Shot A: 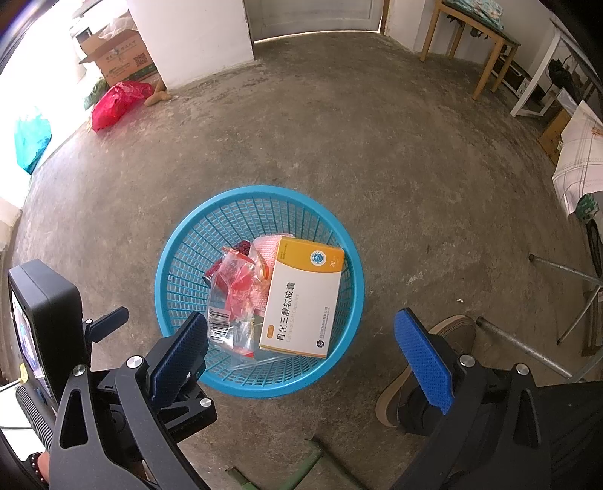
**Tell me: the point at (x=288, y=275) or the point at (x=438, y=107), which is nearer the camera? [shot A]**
the point at (x=288, y=275)

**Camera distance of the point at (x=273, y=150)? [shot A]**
58.4 centimetres

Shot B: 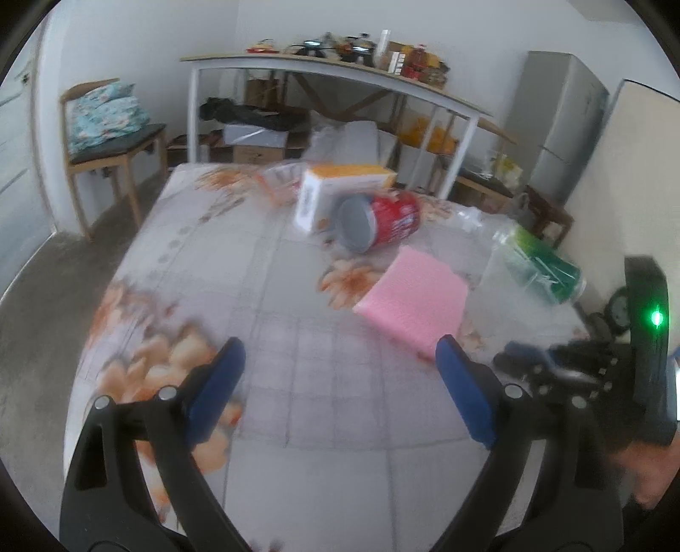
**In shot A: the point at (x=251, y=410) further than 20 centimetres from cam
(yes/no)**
yes

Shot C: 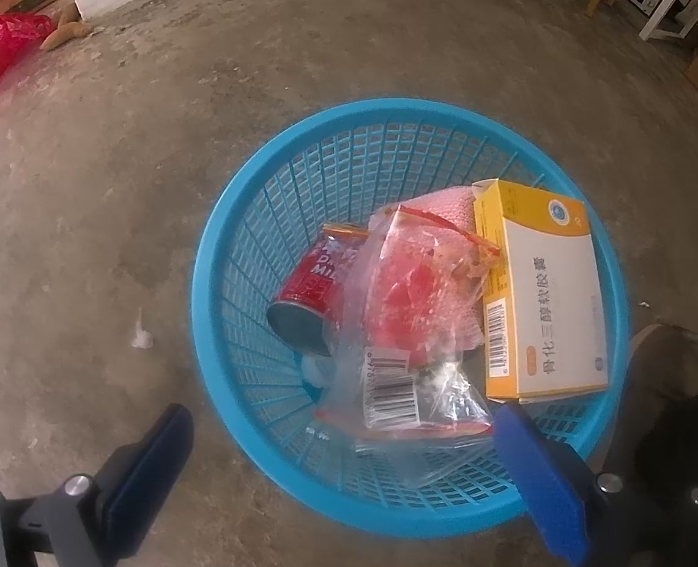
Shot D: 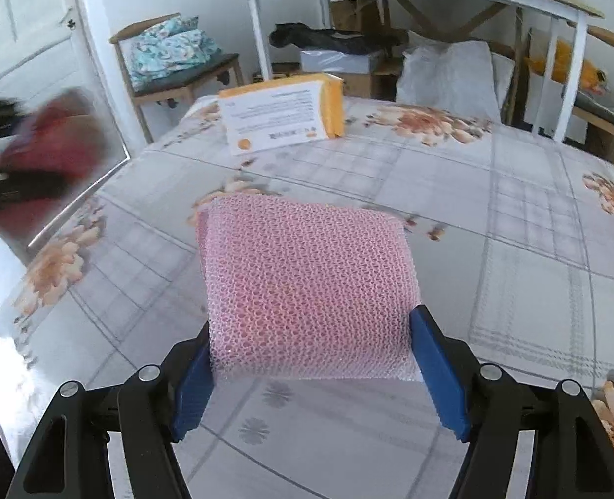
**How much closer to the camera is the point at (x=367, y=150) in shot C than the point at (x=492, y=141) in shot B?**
170.0 centimetres

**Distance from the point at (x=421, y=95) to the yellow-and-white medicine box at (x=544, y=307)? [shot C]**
47.1 centimetres

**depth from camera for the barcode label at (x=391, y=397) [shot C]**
18.2 centimetres

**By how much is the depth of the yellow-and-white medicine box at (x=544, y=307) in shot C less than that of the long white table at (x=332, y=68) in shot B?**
53.5 centimetres

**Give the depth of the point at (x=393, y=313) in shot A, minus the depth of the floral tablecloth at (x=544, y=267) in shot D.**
27.1 centimetres

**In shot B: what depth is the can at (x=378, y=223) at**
25.4 centimetres

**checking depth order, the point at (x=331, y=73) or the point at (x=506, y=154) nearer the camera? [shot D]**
the point at (x=506, y=154)

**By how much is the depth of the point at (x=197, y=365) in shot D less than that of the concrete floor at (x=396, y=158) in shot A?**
48.1 centimetres

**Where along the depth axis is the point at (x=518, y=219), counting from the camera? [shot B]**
144.4 centimetres

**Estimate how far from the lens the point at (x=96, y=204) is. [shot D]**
30.0 centimetres

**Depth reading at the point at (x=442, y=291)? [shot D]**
18.1 centimetres

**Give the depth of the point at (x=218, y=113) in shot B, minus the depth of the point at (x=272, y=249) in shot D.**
79.2 centimetres

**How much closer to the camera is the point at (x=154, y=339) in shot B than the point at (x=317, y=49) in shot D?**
86.5 centimetres

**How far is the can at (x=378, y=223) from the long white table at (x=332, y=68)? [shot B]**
80.5 centimetres

